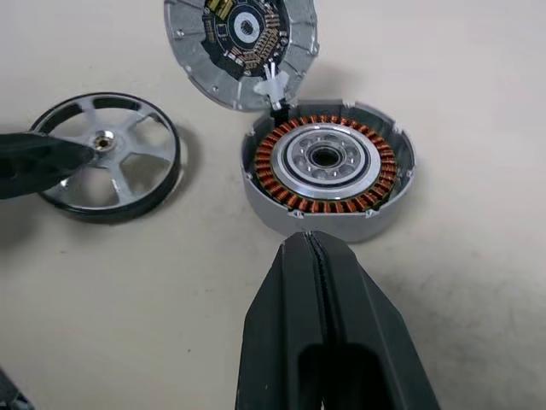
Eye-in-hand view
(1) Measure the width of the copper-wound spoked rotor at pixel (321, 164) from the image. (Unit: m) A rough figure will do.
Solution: 0.08 meters
